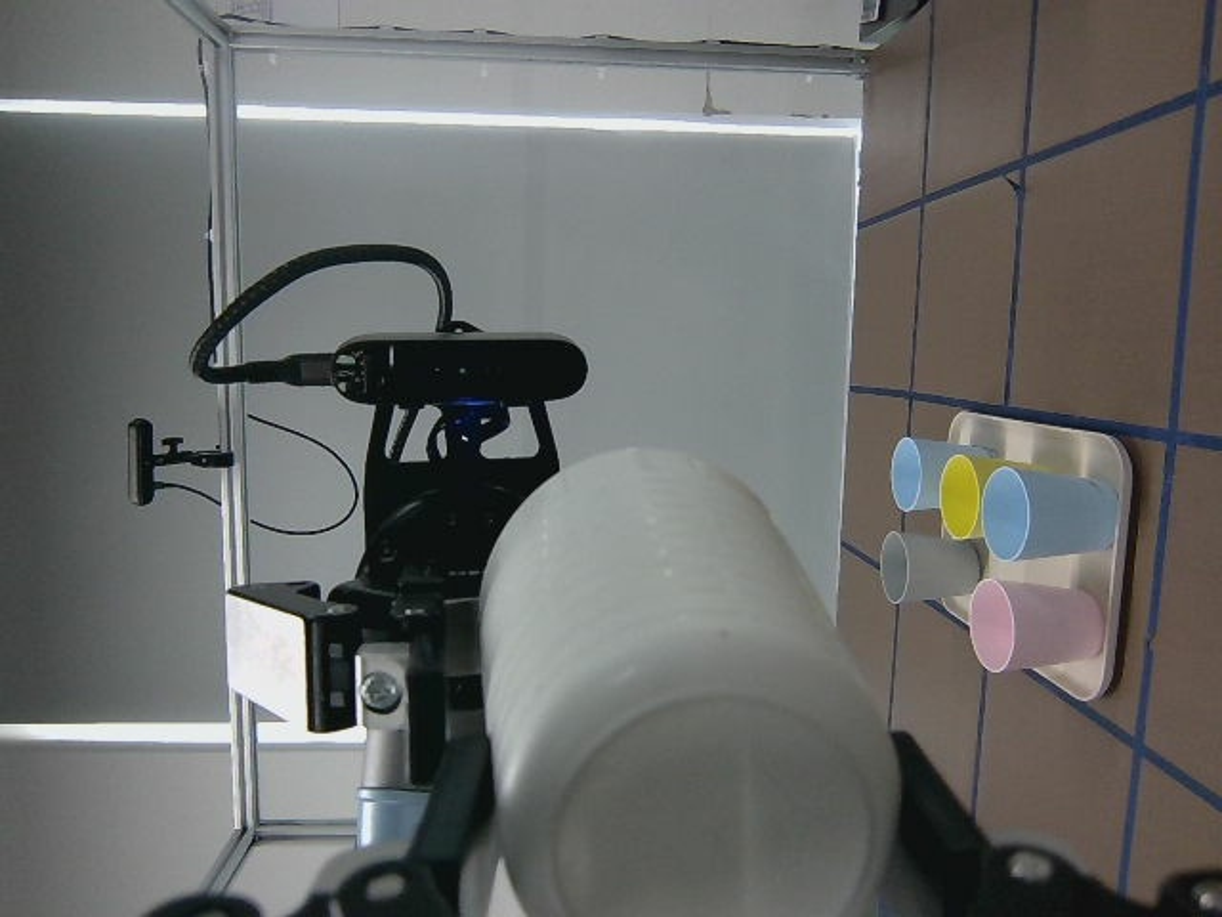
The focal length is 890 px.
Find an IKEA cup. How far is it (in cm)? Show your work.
Location: (1028, 625)
Edge pixels: (1037, 585), (1037, 665)
Span in pixels = 665 - 585 = 80 px
Real span: about 6.4 cm
Distance from the camera = focal length * real span / span in pixels = 890 * 6.4 / 80 = 71.2 cm
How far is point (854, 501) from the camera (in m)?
1.31
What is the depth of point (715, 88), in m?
1.34
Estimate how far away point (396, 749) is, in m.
0.35
